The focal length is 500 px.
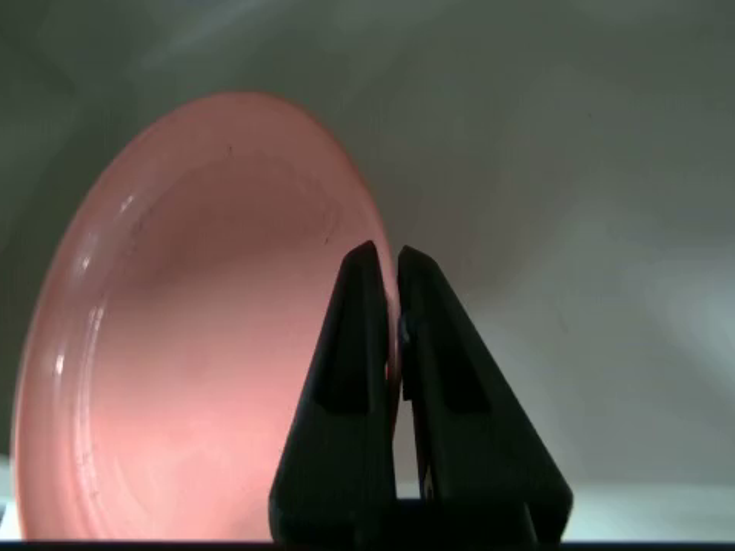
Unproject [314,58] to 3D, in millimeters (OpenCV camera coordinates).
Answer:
(-35, -144, 335)

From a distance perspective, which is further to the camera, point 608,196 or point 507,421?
point 608,196

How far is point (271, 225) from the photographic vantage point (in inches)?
5.96

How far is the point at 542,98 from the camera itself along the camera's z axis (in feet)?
0.695

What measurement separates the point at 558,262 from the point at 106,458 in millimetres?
167

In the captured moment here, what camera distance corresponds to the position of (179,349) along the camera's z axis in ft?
0.539

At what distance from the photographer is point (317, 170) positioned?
0.459ft

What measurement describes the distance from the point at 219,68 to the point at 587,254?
34.6cm

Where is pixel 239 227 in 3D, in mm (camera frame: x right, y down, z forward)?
(-40, -15, 158)

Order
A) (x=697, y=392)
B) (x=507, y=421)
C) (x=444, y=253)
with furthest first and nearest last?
(x=444, y=253)
(x=697, y=392)
(x=507, y=421)

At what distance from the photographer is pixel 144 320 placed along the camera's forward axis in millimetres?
173

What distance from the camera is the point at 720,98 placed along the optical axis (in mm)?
171

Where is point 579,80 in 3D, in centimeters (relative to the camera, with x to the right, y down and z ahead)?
(8.7, -8.0, 20.6)

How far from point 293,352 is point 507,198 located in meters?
0.105

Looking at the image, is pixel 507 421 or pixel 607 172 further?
pixel 607 172

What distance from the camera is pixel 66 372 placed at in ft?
0.588

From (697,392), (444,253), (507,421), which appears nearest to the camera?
(507,421)

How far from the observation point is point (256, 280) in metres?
0.154

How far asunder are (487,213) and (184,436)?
135 mm

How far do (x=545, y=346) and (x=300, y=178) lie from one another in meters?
0.093

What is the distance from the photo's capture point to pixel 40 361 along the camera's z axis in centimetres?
18.0

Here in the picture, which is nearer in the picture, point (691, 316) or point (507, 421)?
point (507, 421)
